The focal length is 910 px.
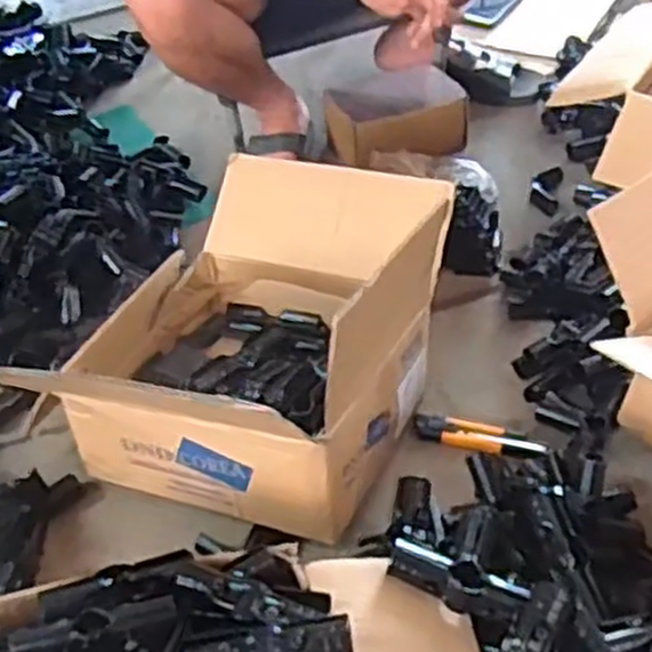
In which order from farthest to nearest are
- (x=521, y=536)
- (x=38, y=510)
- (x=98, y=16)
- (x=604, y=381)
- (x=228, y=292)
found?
(x=98, y=16) → (x=228, y=292) → (x=604, y=381) → (x=38, y=510) → (x=521, y=536)

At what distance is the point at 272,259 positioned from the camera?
118.9 centimetres

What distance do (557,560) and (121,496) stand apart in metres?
0.488

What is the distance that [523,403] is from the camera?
109.8 cm

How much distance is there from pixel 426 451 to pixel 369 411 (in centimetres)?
15.9

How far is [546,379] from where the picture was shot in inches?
43.67

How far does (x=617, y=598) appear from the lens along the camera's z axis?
786 millimetres

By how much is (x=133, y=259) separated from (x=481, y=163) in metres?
0.587

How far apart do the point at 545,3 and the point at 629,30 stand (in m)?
0.410

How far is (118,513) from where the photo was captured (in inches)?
40.53

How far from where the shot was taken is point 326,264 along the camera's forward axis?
1193 mm

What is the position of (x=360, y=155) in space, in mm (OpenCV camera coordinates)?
(53, -263, 1391)

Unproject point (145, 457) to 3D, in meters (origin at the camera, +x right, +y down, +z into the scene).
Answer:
(-0.191, 0.139, 0.964)

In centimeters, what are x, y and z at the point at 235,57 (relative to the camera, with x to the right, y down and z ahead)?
(-12.6, -37.6, 125.8)

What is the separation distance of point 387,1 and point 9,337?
676mm

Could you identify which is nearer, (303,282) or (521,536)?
(521,536)

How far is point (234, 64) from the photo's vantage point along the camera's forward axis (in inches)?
50.04

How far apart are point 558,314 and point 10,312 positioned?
28.40 inches

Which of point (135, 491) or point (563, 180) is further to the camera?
point (563, 180)

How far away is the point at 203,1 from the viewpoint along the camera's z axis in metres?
1.155

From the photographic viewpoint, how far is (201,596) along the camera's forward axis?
0.775m

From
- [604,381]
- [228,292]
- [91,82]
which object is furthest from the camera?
[91,82]

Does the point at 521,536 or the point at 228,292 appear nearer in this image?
the point at 521,536
